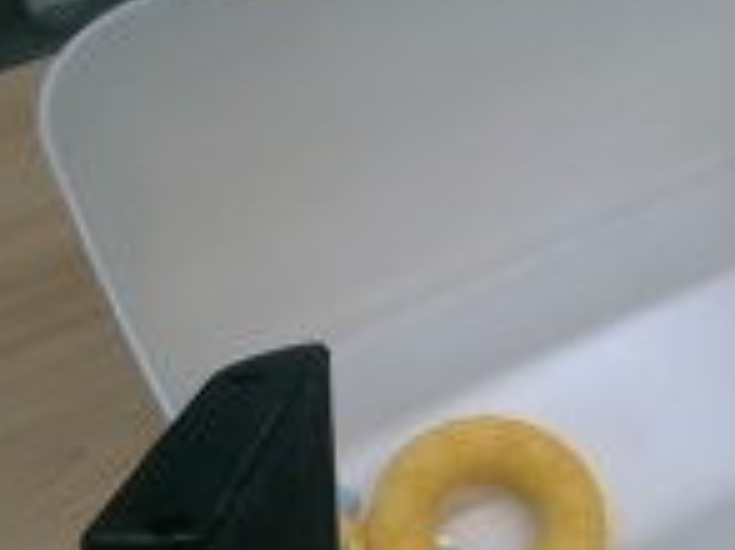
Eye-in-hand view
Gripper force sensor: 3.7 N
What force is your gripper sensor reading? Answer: 3.7 N
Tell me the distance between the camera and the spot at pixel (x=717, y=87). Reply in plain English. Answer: The camera is 36.7 cm from the spot at pixel (x=717, y=87).
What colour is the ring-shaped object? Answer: It is yellow.
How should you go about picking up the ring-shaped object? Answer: Grip one side of the ring gently, with one finger through the hole and the other on the outside.
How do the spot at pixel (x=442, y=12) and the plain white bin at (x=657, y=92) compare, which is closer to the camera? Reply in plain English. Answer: The spot at pixel (x=442, y=12) is nearer.
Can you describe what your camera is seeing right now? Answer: I'm looking into a pale, smooth-sided container with a rounded corner, resting by a light wood-grain surface. A ring-shaped object lies inside it, partly cut off by the bottom of the view, with something small just visible beside it. A dark, angular piece that looks like one of my gripper's fingers is in the foreground.
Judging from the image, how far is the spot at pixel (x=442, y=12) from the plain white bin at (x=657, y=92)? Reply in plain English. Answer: Close to 10.1 cm.
